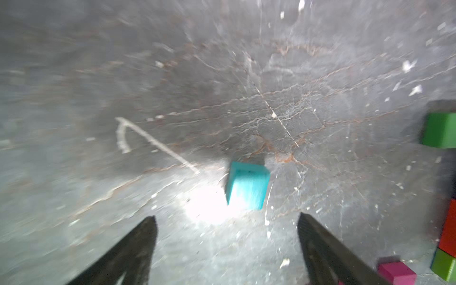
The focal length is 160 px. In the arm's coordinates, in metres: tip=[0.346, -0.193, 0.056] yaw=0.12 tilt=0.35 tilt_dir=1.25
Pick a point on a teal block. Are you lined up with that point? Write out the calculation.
Teal block: at (249, 176)
Spot straight below the gripper: (219, 190)
Offset right in the picture ≈ 0.021 m
Offset up in the picture ≈ 0.018 m
Picture right, in the arm's axes = (cos(yaw), sin(yaw)) = (cos(0.12), sin(0.12)) = (0.993, 0.120)
Picture up, in the arm's axes = (-sin(yaw), cos(yaw)) = (-0.120, 0.993)
Move = offset right * picture right + offset up * picture up = 0.021 * (0.993, 0.120) + 0.018 * (-0.120, 0.993) = (0.019, 0.020) m
New position = tip + move = (0.346, -0.193) + (0.019, 0.020) = (0.365, -0.173) m
Length of the move = sqrt(0.019^2 + 0.020^2) = 0.028 m
Lined up (within 0.02 m)? 0.028 >= 0.02, so no
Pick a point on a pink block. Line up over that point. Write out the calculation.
Pink block: at (396, 272)
Spot straight below the gripper: (219, 190)
Offset right in the picture ≈ 0.191 m
Offset up in the picture ≈ -0.100 m
Picture right, in the arm's axes = (cos(yaw), sin(yaw)) = (cos(0.12), sin(0.12)) = (0.993, 0.120)
Picture up, in the arm's axes = (-sin(yaw), cos(yaw)) = (-0.120, 0.993)
Move = offset right * picture right + offset up * picture up = 0.191 * (0.993, 0.120) + (-0.100) * (-0.120, 0.993) = (0.202, -0.076) m
New position = tip + move = (0.346, -0.193) + (0.202, -0.076) = (0.548, -0.269) m
Length of the move = sqrt(0.202^2 + (-0.076)^2) = 0.216 m
Lined up already (within 0.02 m)? 0.216 >= 0.02, so no
